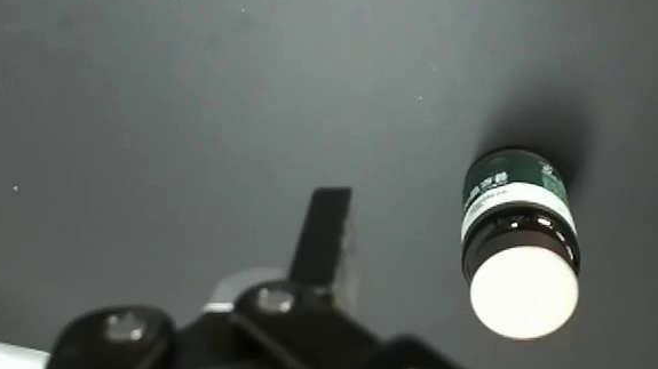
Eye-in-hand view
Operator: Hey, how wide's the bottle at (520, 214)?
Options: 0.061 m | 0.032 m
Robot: 0.061 m
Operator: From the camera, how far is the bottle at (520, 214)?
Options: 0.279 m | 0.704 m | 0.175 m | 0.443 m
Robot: 0.443 m
